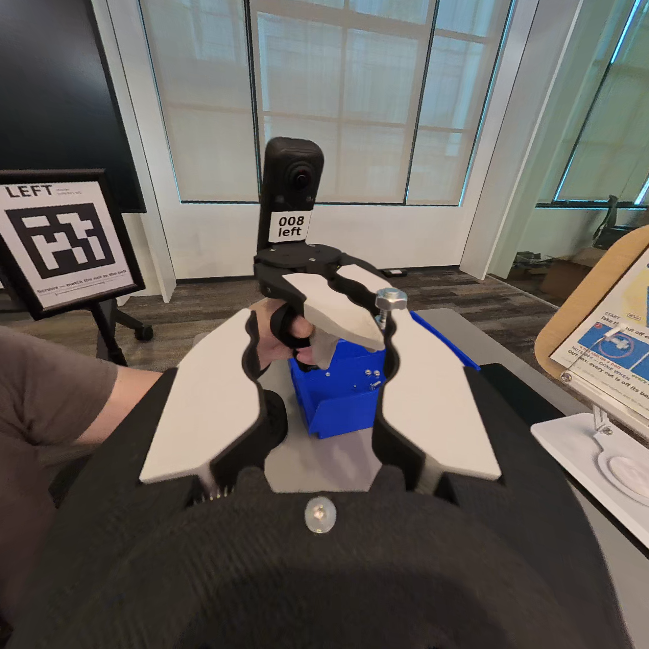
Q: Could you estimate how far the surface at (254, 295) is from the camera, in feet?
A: 8.5
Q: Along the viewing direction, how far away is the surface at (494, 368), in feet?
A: 2.0
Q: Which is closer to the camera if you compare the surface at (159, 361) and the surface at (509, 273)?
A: surface at (159, 361)
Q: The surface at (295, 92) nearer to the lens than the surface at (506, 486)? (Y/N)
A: N.
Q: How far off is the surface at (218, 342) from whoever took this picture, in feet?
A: 0.3
